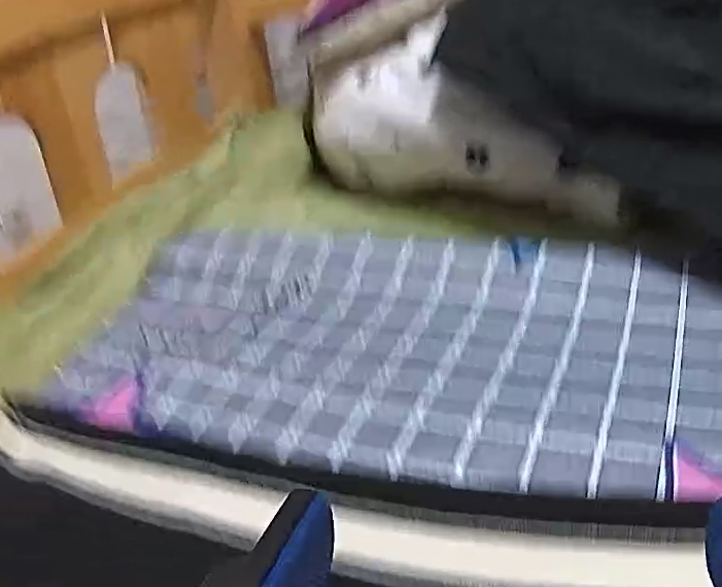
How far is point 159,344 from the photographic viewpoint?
0.590 metres

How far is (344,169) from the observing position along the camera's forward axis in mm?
783

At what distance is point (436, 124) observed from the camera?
0.646 metres

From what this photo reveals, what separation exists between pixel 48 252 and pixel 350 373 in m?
0.531

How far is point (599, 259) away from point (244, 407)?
1.077 ft

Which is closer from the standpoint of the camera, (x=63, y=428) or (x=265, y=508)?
(x=265, y=508)

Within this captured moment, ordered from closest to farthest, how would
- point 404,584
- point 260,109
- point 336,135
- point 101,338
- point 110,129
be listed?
point 404,584
point 101,338
point 336,135
point 110,129
point 260,109

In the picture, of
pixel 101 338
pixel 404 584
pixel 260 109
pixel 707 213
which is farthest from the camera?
pixel 260 109

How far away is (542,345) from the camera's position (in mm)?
472

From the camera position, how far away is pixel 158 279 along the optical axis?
27.41 inches

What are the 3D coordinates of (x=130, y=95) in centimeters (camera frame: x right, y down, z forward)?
(-38.3, -31.4, 94.4)

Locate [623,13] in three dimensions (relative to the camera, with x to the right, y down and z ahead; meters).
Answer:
(0.231, -0.269, 0.520)

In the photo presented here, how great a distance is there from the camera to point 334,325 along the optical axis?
1.827ft

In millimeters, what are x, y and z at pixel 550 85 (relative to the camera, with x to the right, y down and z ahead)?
(160, -186, 524)

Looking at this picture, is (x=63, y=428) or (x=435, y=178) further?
(x=435, y=178)

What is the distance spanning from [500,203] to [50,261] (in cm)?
59.1

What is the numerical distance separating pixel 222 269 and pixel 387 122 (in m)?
0.237

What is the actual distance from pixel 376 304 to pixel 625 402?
24.7 cm

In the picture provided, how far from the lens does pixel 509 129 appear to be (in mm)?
612

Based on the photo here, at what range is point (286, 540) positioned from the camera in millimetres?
100

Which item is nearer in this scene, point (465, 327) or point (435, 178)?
point (465, 327)

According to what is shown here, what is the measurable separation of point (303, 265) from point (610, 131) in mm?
316

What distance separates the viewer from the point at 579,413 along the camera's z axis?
399 mm
